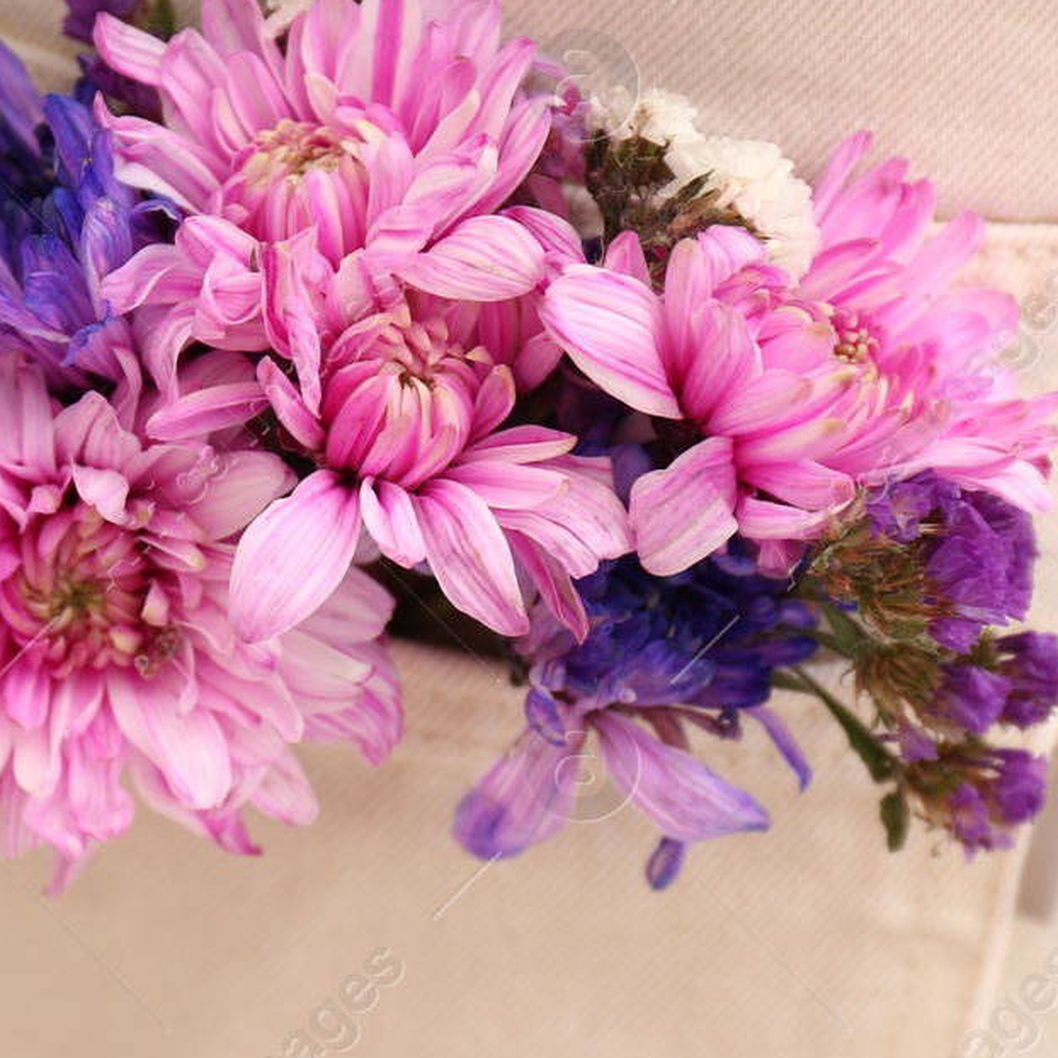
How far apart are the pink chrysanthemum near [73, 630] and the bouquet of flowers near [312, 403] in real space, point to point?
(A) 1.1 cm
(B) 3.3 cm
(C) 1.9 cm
B

